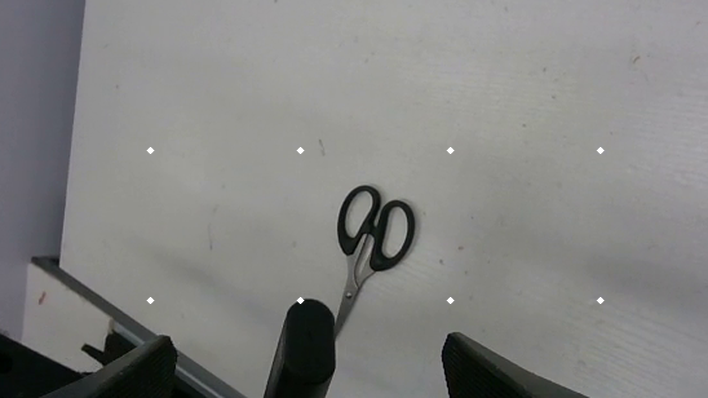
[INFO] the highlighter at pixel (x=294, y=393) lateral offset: left by 0.3 centimeters
